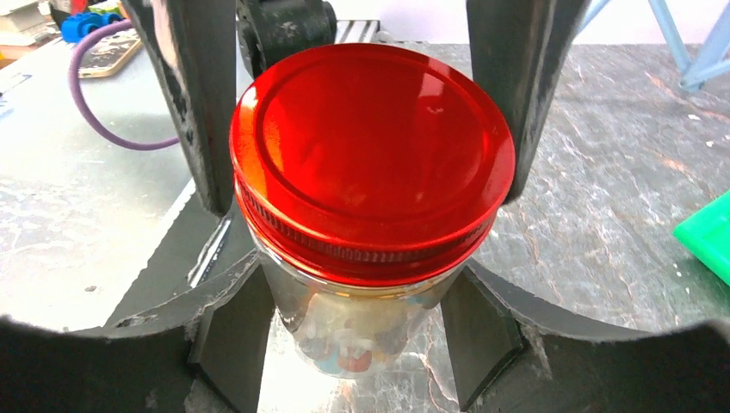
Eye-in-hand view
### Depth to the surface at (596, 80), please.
~46.1 cm.

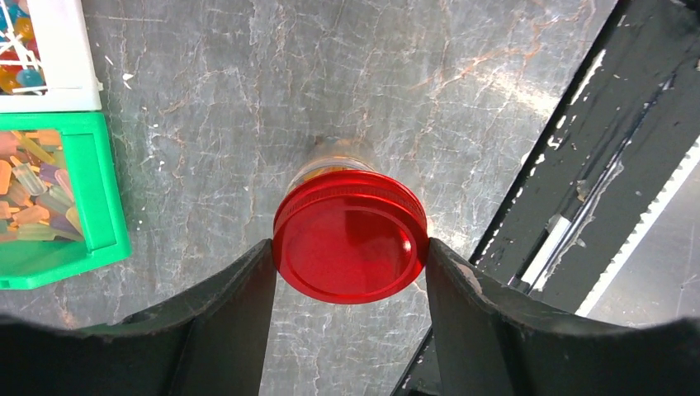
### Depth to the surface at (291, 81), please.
~28.5 cm.

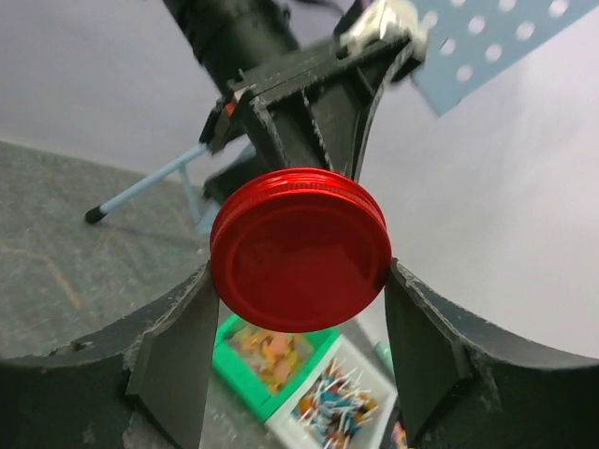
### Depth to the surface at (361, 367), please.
~60.2 cm.

